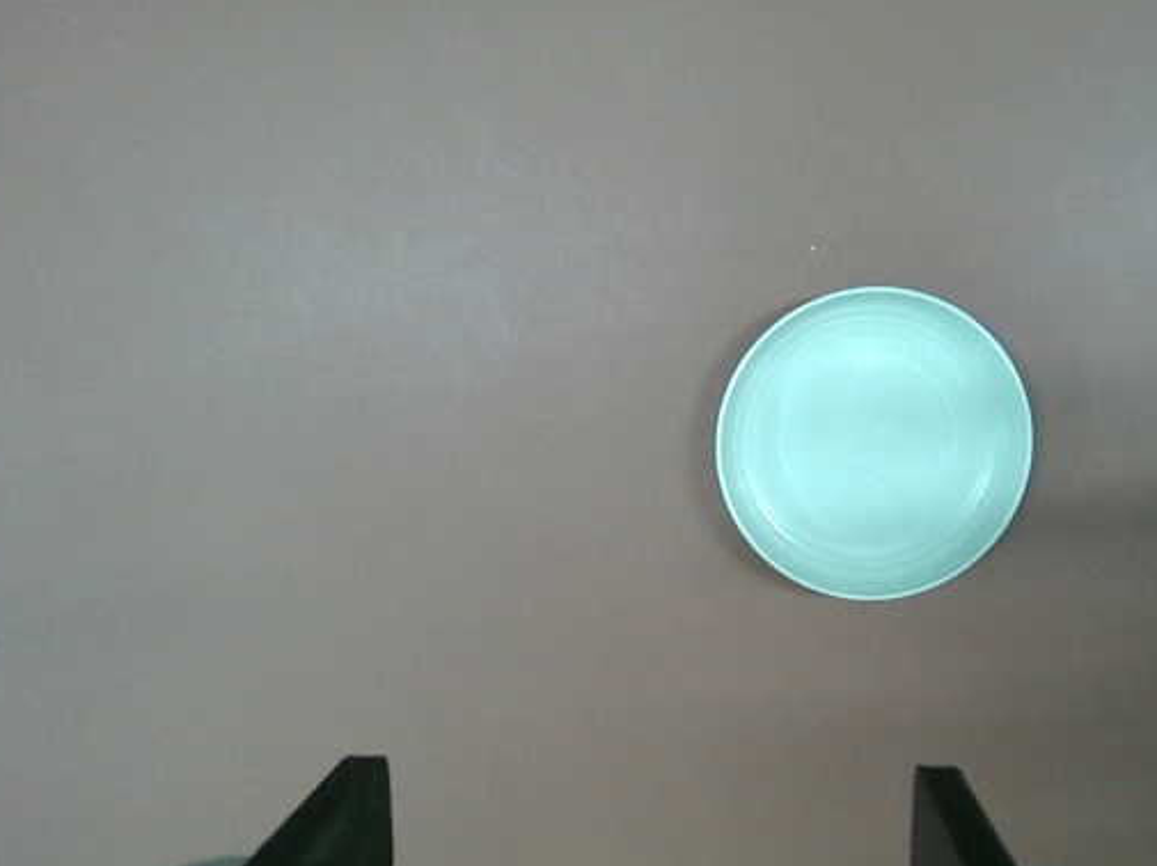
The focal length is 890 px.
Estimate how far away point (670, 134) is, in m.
0.520
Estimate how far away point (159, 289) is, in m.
0.545
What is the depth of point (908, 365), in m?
0.531
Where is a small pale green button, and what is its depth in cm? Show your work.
Location: (876, 418)
Edge pixels: (718, 443), (1032, 443)
Span in the image = 1032 − 718 = 314 px
True span ≈ 18.4 cm
Distance = focal length × true span ÷ span in the image = 890 × 18.4 ÷ 314 = 52.2 cm
